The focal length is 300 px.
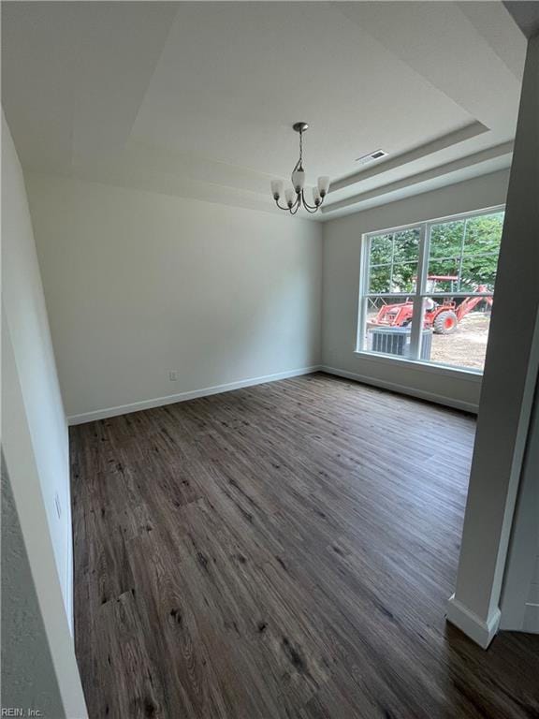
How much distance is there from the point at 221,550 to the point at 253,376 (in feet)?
10.2

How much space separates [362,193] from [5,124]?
352cm

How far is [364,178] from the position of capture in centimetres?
332

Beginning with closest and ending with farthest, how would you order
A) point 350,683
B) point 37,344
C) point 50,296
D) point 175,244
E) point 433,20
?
point 350,683
point 433,20
point 37,344
point 50,296
point 175,244

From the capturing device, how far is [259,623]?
4.33 ft

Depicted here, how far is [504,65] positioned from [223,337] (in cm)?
356

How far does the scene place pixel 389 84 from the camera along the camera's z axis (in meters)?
1.95

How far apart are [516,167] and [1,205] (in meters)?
2.01

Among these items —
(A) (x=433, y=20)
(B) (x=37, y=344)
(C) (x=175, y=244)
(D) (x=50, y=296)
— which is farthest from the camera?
(C) (x=175, y=244)

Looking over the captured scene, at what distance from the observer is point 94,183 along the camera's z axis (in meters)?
3.17

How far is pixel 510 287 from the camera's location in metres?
1.03

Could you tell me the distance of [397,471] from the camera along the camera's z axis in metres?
2.41

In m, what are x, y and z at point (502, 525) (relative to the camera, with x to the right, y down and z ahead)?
(0.87, 0.62, 1.12)

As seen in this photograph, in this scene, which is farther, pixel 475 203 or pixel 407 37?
pixel 475 203

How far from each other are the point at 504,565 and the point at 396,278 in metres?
3.67

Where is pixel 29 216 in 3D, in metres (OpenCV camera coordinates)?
(-2.25, -1.34, 2.80)

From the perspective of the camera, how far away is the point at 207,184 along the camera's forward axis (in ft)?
11.0

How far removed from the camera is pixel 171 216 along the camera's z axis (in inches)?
144

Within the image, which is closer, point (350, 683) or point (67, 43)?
point (350, 683)

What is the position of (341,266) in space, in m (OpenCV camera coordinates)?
(1.16, -1.50, 4.84)

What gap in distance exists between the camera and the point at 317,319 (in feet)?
17.5

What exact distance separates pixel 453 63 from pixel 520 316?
164cm

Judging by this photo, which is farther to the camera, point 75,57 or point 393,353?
point 393,353
